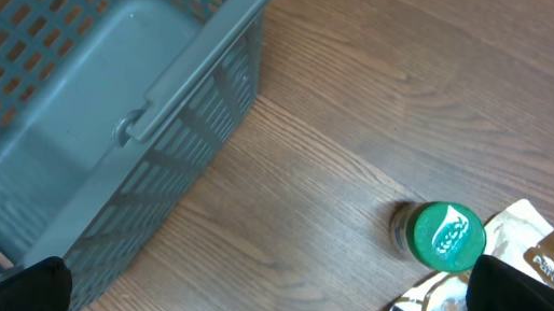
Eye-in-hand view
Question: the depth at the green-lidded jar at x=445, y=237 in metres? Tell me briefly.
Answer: Roughly 0.330 m.

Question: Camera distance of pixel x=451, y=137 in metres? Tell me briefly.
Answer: Approximately 0.435 m.

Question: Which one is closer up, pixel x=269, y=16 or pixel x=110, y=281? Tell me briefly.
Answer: That would be pixel x=110, y=281.

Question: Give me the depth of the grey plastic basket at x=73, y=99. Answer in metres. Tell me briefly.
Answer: Estimated at 0.423 m.

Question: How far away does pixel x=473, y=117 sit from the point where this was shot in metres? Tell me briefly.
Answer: Its depth is about 0.438 m.

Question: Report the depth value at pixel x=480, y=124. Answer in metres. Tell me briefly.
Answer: 0.436 m from the camera.

